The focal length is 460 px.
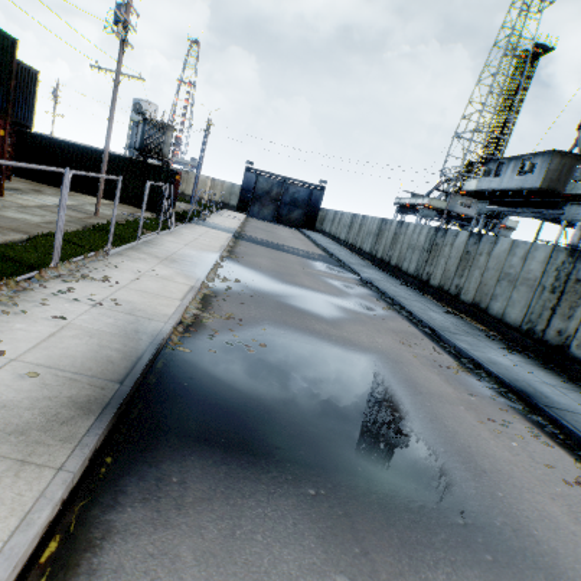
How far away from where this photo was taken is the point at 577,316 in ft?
45.4

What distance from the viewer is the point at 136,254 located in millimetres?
14242

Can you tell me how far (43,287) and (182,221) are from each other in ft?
74.9

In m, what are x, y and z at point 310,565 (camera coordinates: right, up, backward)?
(0.17, -2.33, -3.74)

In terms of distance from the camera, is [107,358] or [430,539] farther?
[107,358]

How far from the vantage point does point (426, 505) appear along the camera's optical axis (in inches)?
204

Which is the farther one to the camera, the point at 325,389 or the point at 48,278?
the point at 48,278

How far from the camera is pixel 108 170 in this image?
29763 mm

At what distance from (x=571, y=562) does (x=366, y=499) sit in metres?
2.19

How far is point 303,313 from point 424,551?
915 cm

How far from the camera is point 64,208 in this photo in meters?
9.37

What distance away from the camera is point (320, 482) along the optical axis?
502 centimetres

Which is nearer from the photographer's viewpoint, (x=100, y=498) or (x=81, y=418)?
(x=100, y=498)

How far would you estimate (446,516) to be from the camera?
16.6ft

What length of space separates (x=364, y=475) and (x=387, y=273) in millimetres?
25956

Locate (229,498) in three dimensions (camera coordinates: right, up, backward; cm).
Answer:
(-59, -203, -429)

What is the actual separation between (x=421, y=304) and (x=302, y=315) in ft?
29.1

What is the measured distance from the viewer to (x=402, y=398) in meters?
8.50

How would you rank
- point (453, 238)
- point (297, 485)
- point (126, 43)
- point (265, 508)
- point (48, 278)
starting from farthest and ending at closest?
point (453, 238) → point (126, 43) → point (48, 278) → point (297, 485) → point (265, 508)

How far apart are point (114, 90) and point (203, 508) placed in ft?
66.0

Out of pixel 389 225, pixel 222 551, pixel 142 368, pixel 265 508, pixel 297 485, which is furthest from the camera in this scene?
pixel 389 225

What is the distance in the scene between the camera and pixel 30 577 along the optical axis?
2.85m

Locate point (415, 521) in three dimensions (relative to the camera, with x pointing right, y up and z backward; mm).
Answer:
(1315, -2454, -4822)
